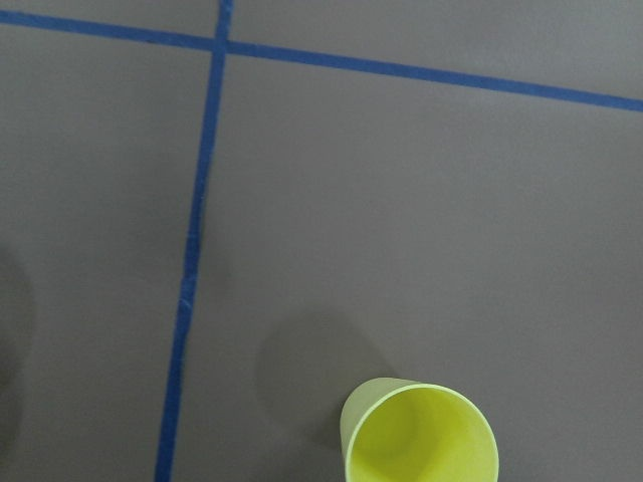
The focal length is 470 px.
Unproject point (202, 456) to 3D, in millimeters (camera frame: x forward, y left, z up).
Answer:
(281, 72, -128)

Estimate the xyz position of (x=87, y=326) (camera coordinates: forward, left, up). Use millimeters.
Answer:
(282, 141, -50)

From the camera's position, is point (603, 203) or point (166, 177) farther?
point (603, 203)

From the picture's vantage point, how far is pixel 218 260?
11.64 inches

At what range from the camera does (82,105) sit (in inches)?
11.72

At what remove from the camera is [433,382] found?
302 millimetres

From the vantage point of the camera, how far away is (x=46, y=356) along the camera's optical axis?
278 mm

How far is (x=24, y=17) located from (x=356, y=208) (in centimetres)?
24.8

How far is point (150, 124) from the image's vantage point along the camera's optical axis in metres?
0.30

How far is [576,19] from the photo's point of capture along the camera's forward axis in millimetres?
347

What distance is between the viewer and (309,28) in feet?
1.05

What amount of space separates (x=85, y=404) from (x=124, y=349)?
0.123ft

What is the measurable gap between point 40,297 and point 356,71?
0.815 ft

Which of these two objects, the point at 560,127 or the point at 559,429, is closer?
the point at 559,429

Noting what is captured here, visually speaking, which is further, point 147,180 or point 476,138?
point 476,138

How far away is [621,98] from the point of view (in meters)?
0.34

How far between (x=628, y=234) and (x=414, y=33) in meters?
0.21

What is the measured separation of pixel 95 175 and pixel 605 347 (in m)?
0.36

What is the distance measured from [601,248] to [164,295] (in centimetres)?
29.7

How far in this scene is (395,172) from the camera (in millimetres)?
316

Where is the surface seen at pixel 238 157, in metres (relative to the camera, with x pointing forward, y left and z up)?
(0.305, 0.054, 0.057)

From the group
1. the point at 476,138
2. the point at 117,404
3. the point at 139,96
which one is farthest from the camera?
the point at 476,138

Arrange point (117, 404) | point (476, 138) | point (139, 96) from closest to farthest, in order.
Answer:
point (117, 404), point (139, 96), point (476, 138)
